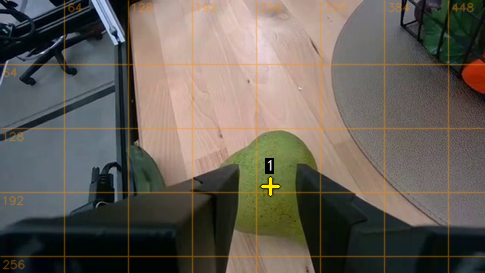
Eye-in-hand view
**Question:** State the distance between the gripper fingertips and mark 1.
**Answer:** ~4.1 centimetres

